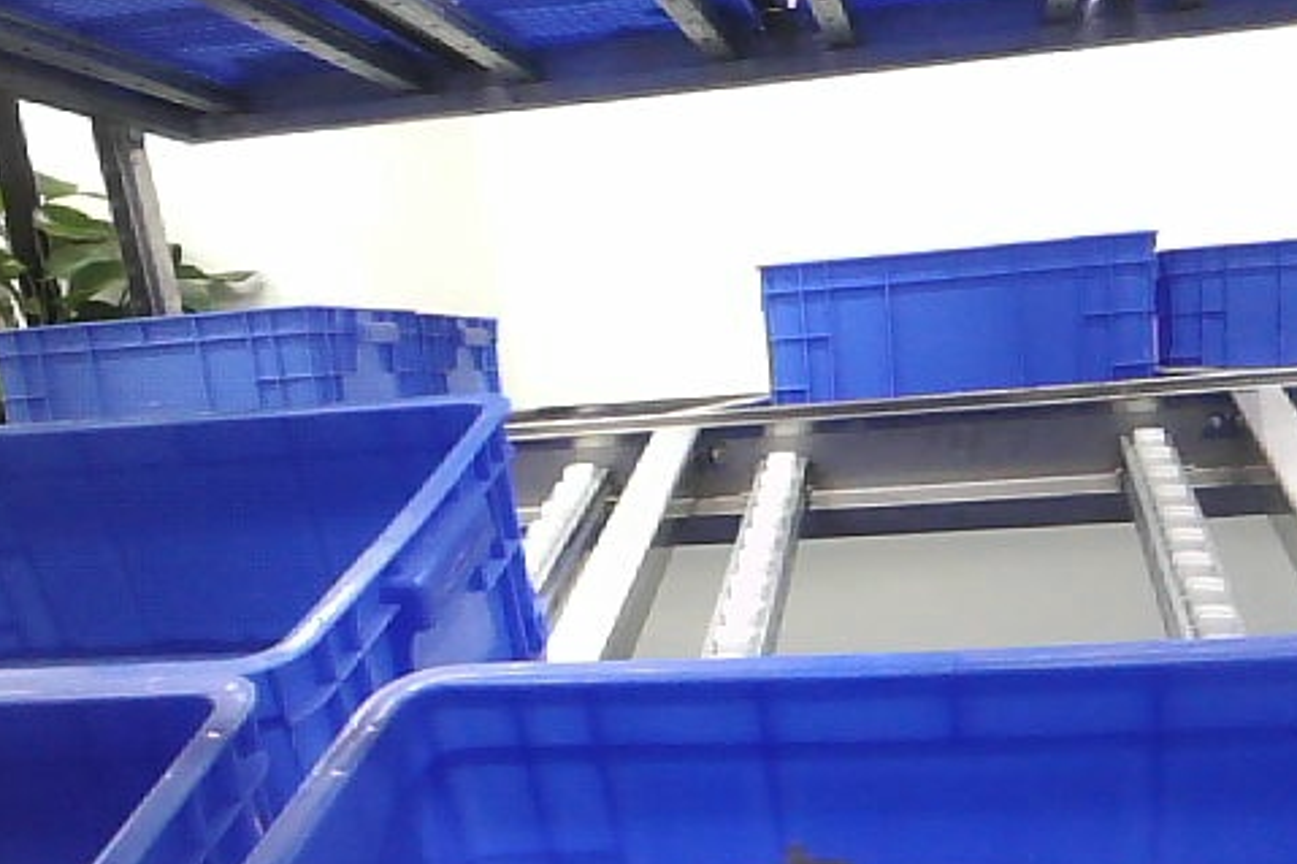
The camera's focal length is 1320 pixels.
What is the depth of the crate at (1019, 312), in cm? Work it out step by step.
Actual size ~ 37.8 cm
Opposite edges: (769, 336), (1152, 304)
Size in the image = sqrt((1152 - 769)**2 + (336 - 304)**2) = 384 px
Distance from the camera = focal length * actual size / size in the image = 1320 * 37.8 / 384 = 129.9 cm
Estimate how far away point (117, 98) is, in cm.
169.8
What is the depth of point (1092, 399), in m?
1.02
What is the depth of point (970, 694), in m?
0.45
